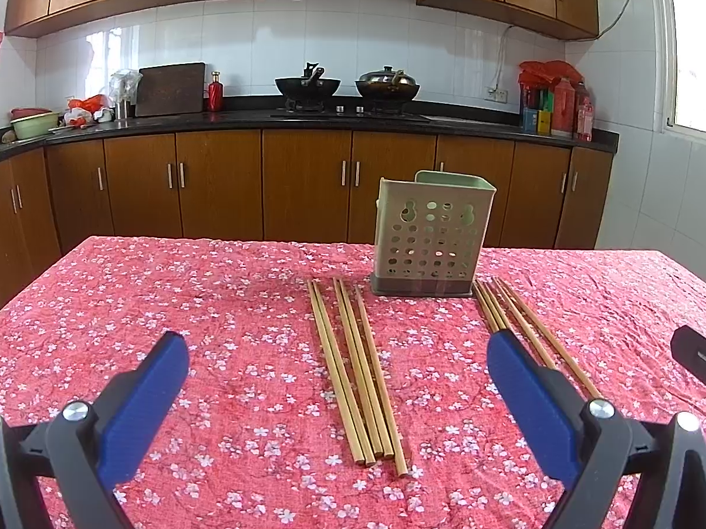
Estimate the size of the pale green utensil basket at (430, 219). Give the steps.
True span ≈ 15.3 cm
Opposite edges: (428, 295), (438, 172)
Span in pixels = √((438 - 428)² + (295 - 172)²) = 123 px
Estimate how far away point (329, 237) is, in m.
1.619
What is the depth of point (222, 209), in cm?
151.5
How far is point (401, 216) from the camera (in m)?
0.393
